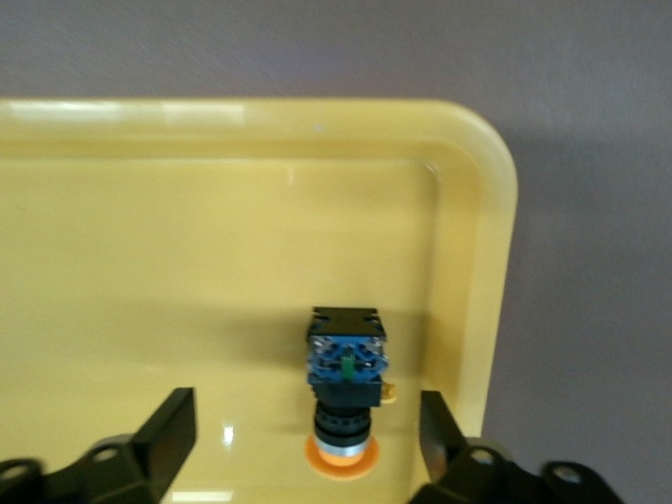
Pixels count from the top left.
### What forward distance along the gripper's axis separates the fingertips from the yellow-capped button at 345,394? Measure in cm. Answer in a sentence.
Moving straight along its axis, the tool tip reaches the level of the yellow-capped button at 345,394 after 1.8 cm.

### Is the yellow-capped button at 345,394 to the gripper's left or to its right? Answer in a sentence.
From the hand's current position, the yellow-capped button at 345,394 is to the right.

